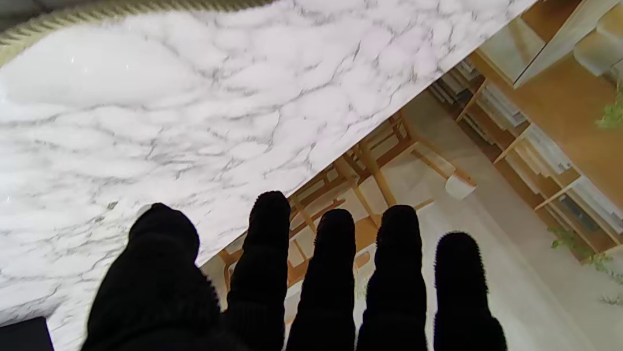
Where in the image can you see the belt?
(127, 8)

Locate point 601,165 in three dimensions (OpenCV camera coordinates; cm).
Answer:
(51.7, -1.7, 55.0)

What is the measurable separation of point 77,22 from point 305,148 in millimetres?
282

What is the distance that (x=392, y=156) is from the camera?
67.6cm

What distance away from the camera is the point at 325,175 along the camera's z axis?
709 millimetres

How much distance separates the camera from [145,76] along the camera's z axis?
205mm

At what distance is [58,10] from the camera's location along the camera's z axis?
0.152m

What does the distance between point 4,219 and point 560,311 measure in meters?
0.725

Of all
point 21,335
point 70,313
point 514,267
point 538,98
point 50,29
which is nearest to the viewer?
point 50,29

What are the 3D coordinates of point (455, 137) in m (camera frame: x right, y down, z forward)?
(0.296, -0.076, 0.647)

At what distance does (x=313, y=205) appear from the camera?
698 mm

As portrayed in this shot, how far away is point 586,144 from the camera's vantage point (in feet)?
1.871

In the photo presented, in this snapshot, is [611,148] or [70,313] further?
[611,148]

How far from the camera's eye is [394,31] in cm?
30.0

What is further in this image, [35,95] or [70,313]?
[70,313]

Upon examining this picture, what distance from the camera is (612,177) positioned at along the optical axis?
0.538m

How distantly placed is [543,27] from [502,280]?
52.4cm

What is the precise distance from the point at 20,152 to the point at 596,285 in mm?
742
